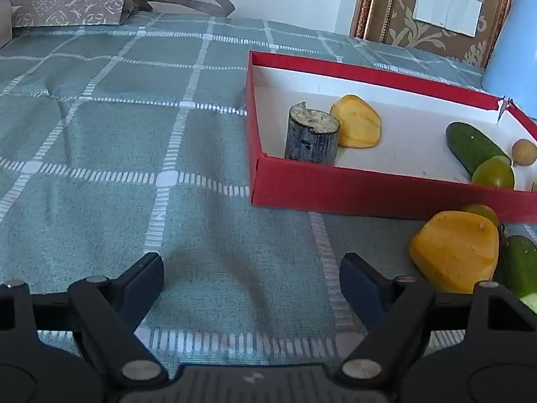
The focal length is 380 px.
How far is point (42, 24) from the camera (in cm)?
43.7
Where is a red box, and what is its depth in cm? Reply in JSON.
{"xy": [280, 183], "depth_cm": 20.1}
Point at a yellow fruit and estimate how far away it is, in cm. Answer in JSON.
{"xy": [361, 124], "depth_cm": 27.2}
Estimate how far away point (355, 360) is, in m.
0.06
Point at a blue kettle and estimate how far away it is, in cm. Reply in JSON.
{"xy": [531, 63], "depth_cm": 46.0}
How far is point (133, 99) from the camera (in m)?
0.30
